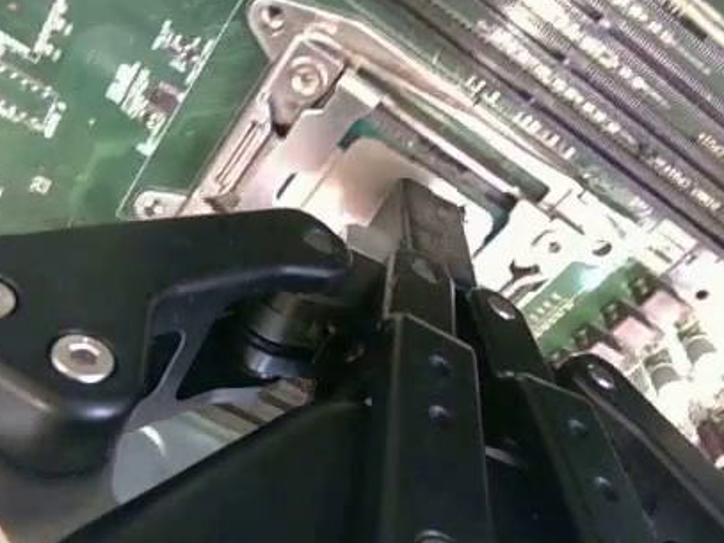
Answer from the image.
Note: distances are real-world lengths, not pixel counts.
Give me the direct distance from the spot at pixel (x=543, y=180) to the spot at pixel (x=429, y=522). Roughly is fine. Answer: 11 cm
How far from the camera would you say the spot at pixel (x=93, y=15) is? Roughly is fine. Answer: 15 cm
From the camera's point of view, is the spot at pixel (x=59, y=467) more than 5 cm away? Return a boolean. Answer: true
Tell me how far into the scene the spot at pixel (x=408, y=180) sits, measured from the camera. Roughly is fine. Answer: 16 cm
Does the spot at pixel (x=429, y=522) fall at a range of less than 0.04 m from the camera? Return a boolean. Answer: false
